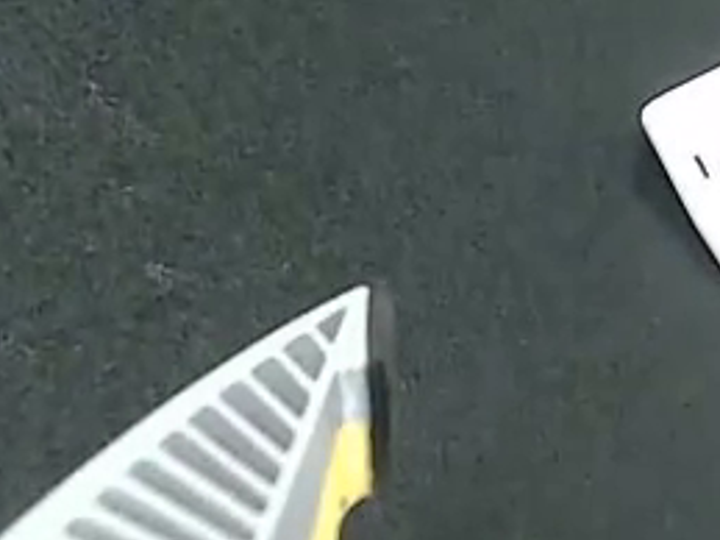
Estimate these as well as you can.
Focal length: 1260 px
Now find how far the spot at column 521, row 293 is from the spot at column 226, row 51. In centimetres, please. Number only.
8.2
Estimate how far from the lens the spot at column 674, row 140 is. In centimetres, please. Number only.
29.9
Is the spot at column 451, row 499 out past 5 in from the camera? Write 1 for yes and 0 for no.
1
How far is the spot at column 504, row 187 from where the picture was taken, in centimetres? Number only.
28.8
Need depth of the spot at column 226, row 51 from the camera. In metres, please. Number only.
0.269
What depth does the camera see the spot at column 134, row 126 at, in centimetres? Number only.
25.1
